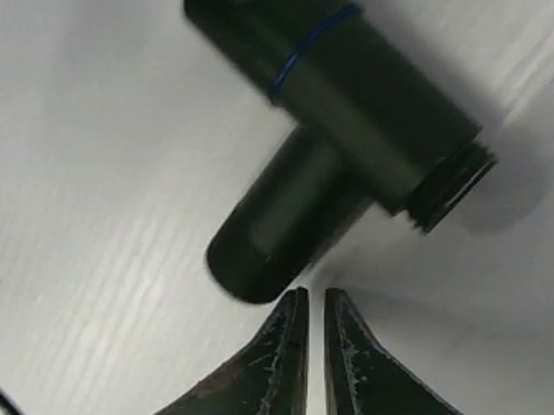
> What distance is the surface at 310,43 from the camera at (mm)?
I'd estimate 113 millimetres.
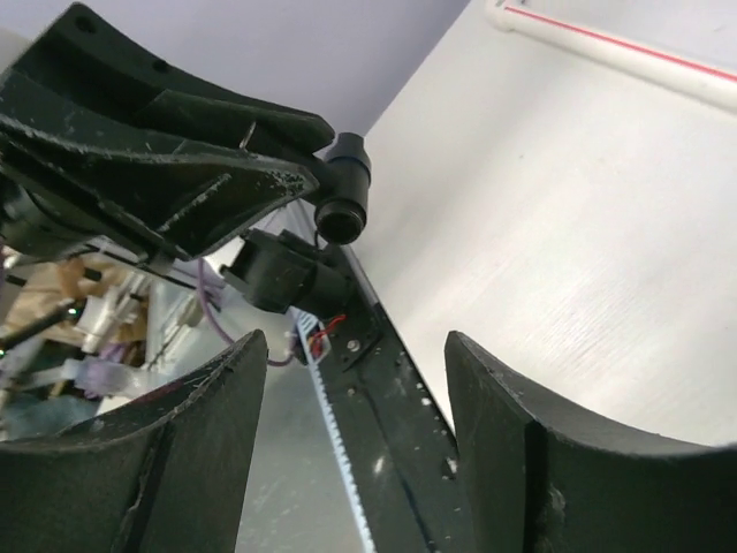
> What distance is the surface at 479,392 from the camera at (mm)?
I'd estimate 106 millimetres.
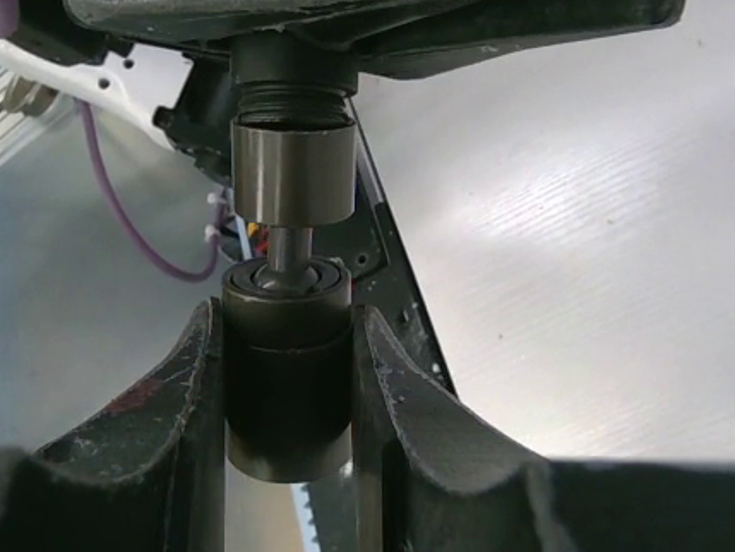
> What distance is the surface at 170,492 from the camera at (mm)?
I'd estimate 62 millimetres.
